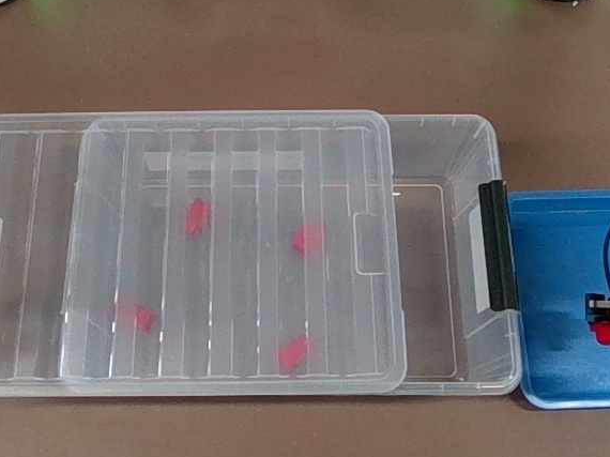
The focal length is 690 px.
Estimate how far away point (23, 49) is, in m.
1.27
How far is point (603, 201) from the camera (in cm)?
112.9
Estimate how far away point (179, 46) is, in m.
1.27
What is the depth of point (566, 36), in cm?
126.1
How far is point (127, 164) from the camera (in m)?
0.98
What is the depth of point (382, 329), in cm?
89.7
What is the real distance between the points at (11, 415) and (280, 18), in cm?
81.5
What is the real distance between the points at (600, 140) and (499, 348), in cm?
41.6
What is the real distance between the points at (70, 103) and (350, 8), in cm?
54.3
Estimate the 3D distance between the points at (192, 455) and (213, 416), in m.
0.06
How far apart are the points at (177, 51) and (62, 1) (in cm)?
25.0
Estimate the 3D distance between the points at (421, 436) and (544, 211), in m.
0.42
